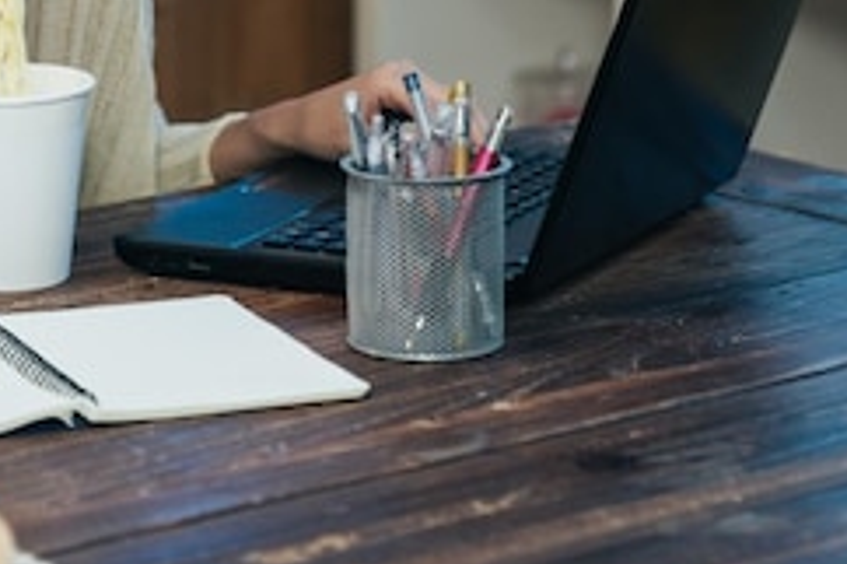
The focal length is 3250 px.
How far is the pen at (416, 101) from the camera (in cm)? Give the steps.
Opposite edges: (409, 70), (428, 139)
True size parallel to the image plane ≈ 4.2 cm
Size in the image = sqrt((428 - 409)^2 + (139 - 70)^2) = 72 px
Distance from the camera = focal length * true size / size in the image = 3250 * 4.2 / 72 = 189.6 cm
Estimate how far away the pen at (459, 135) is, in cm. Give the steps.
Opposite edges: (460, 80), (463, 177)
True size parallel to the image plane ≈ 5.7 cm
Size in the image = sqrt((463 - 460)^2 + (177 - 80)^2) = 97 px
Distance from the camera = focal length * true size / size in the image = 3250 * 5.7 / 97 = 191.0 cm
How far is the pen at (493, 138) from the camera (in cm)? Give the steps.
Opposite edges: (507, 106), (481, 175)
True size parallel to the image plane ≈ 4.3 cm
Size in the image = sqrt((507 - 481)^2 + (175 - 106)^2) = 74 px
Distance from the camera = focal length * true size / size in the image = 3250 * 4.3 / 74 = 188.9 cm
